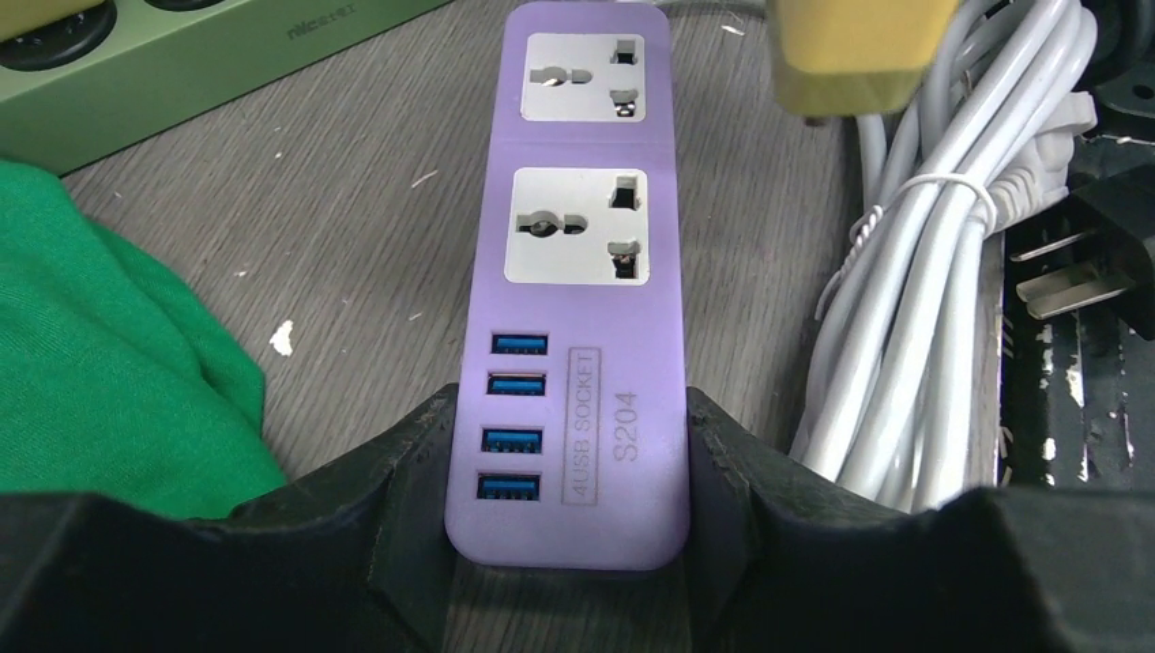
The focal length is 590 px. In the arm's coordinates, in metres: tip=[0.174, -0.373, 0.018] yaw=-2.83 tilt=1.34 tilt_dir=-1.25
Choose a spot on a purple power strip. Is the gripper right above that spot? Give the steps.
Purple power strip: at (567, 499)
Spot straight below the gripper: (567, 400)
Offset right in the image ≈ 0.001 m
Offset up in the image ≈ -0.030 m
Image right, in the arm's axes = (cos(yaw), sin(yaw)) = (cos(-2.83), sin(-2.83)) = (-0.952, -0.307)
Image up, in the arm's axes = (-sin(yaw), cos(yaw)) = (0.307, -0.952)
Move = offset right × image right + offset up × image up = 0.001 × (-0.952, -0.307) + (-0.030) × (0.307, -0.952) = (-0.010, 0.028) m
New position = tip + move = (0.174, -0.373) + (-0.010, 0.028) = (0.164, -0.345) m
Length of the move = √((-0.010)² + 0.028²) = 0.030 m
Lined up (within 0.02 m)? 0.030 ≥ 0.02, so no
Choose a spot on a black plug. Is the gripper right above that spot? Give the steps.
Black plug: at (1109, 207)
Spot straight below the gripper: (567, 400)
Offset right in the image ≈ 0.133 m
Offset up in the image ≈ 0.038 m
Image right, in the arm's axes = (cos(yaw), sin(yaw)) = (cos(-2.83), sin(-2.83)) = (-0.952, -0.307)
Image up, in the arm's axes = (-sin(yaw), cos(yaw)) = (0.307, -0.952)
Move = offset right × image right + offset up × image up = 0.133 × (-0.952, -0.307) + 0.038 × (0.307, -0.952) = (-0.115, -0.077) m
New position = tip + move = (0.174, -0.373) + (-0.115, -0.077) = (0.059, -0.450) m
Length of the move = √((-0.115)² + (-0.077)²) = 0.138 m
Lined up (within 0.02 m)? 0.138 ≥ 0.02, so no
